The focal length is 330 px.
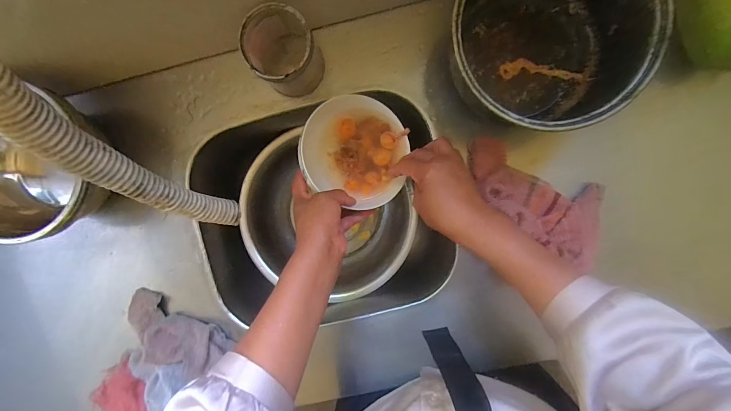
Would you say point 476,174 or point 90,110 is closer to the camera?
point 476,174

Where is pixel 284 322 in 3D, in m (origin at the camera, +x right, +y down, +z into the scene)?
(-0.078, 0.113, 0.316)

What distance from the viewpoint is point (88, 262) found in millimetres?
497

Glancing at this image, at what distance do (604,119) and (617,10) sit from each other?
157 millimetres

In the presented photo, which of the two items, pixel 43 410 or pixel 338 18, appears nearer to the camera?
pixel 338 18

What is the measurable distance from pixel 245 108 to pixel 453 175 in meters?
0.302

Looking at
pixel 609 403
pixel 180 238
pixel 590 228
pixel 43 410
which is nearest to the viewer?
pixel 609 403

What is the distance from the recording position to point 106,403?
0.500 metres

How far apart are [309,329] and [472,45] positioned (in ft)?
1.320

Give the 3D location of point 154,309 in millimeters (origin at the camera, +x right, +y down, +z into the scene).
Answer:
(-304, 149, 472)

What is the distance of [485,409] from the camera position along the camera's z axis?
0.261 metres

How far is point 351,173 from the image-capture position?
0.483 meters

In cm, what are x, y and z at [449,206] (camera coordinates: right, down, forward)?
(8.9, 0.1, 34.8)

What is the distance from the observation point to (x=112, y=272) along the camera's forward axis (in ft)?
1.619

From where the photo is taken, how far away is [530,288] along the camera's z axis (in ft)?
1.004

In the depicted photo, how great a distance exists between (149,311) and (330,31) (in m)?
0.464

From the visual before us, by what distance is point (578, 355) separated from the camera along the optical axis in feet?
0.882

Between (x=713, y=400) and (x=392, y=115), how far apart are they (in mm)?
403

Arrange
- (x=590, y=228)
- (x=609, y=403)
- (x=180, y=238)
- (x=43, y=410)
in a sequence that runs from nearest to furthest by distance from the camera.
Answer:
(x=609, y=403), (x=590, y=228), (x=180, y=238), (x=43, y=410)

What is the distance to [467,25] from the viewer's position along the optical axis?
0.427 meters

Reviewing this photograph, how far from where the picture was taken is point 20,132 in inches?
5.79

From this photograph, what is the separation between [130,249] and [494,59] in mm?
584
